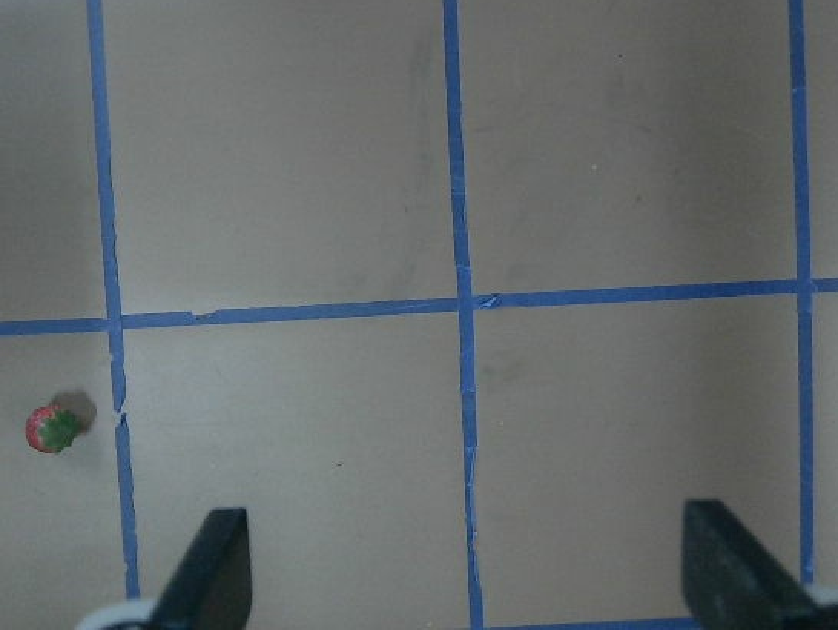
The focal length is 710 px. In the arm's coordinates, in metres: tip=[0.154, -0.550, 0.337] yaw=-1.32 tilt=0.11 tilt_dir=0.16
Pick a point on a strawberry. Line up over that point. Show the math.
Strawberry: pixel (52, 426)
Going straight down, the gripper lands at: (426, 352)
Offset right in the image ≈ -0.248 m
Offset up in the image ≈ -0.042 m
Image right, in the arm's axes = (cos(yaw), sin(yaw)) = (cos(-1.32), sin(-1.32)) = (0.248, -0.969)
Image up, in the arm's axes = (-sin(yaw), cos(yaw)) = (0.969, 0.248)
Move = offset right × image right + offset up × image up = -0.248 × (0.248, -0.969) + (-0.042) × (0.969, 0.248) = (-0.102, 0.230) m
Target = tip + move = (0.154, -0.550) + (-0.102, 0.230) = (0.052, -0.320) m
Length of the move = √((-0.102)² + 0.230²) = 0.252 m
Lined up to begin with (within 0.02 m)? 0.252 ≥ 0.02, so no
